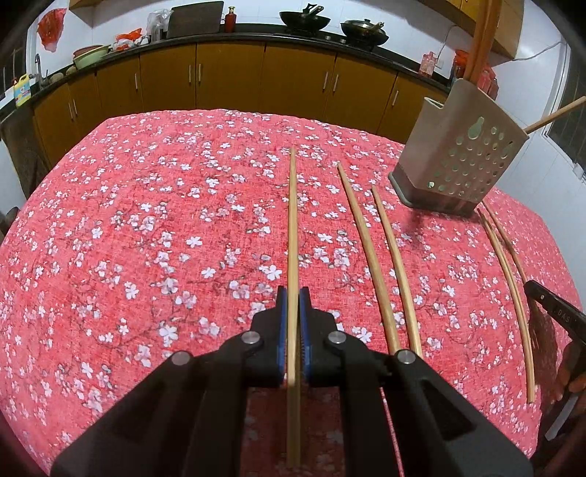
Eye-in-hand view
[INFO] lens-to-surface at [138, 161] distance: 7 inches
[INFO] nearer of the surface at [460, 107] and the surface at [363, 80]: the surface at [460, 107]
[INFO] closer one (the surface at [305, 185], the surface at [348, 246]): the surface at [348, 246]
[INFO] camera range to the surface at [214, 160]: 8 inches
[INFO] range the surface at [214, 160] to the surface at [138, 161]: 3 inches
